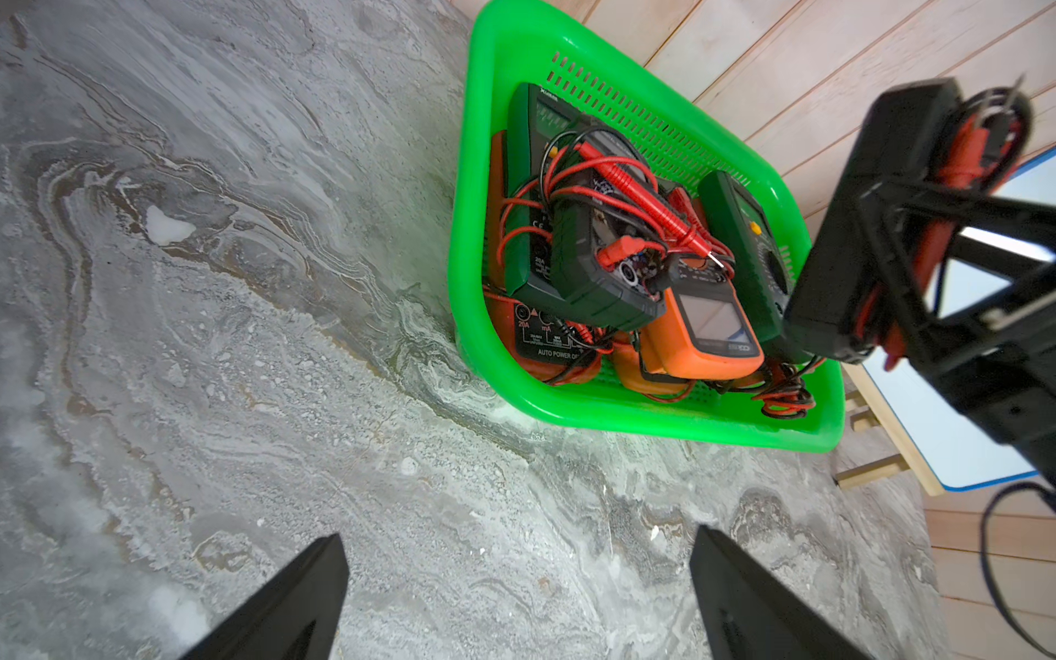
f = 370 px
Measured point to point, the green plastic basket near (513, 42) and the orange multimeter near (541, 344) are 18.5 cm apart.
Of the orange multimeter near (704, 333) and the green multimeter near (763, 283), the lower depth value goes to the orange multimeter.
